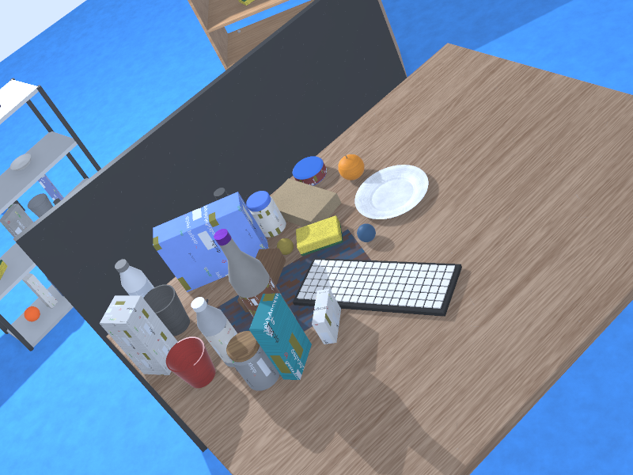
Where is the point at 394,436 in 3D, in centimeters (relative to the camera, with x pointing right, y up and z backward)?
(14.3, -36.4, -153.2)

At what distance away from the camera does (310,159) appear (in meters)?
2.159

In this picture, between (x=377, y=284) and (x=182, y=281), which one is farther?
(x=182, y=281)

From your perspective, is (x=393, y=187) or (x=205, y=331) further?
(x=393, y=187)

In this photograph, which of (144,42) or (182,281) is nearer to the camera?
(182,281)

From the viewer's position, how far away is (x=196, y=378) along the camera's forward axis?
5.797ft

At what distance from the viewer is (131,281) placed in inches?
75.84

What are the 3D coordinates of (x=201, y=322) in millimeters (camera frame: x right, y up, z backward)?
(-236, -174, -1716)

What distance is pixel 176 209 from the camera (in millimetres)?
2355

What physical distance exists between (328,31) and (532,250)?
104.4 cm

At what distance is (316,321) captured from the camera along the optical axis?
5.591 ft

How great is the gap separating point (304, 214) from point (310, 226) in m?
0.046

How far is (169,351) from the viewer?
1.791m

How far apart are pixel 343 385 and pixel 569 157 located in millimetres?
720

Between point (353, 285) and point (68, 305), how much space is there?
2.104 meters

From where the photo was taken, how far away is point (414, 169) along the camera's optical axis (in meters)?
2.009

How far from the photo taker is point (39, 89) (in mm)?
3217
